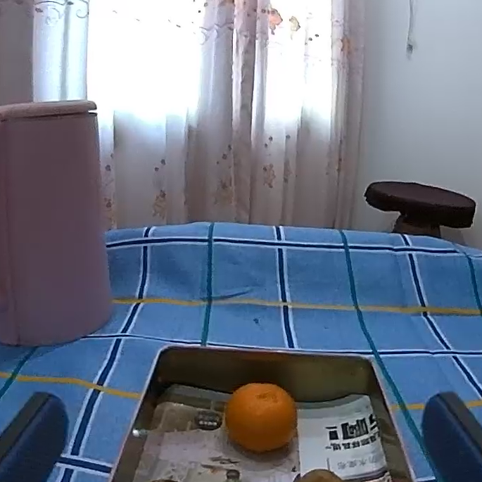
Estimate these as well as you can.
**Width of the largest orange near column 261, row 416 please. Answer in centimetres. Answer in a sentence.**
Edge to edge, the largest orange near column 261, row 416 spans 4.5 centimetres.

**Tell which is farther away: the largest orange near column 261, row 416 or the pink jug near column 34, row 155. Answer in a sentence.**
Between the largest orange near column 261, row 416 and the pink jug near column 34, row 155, the more distant from the lens is the pink jug.

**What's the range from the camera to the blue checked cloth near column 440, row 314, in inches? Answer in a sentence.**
The blue checked cloth near column 440, row 314 sits 17.4 inches from the camera.

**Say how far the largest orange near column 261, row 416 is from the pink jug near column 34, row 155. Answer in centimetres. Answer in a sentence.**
The distance of the largest orange near column 261, row 416 from the pink jug near column 34, row 155 is about 26.6 centimetres.

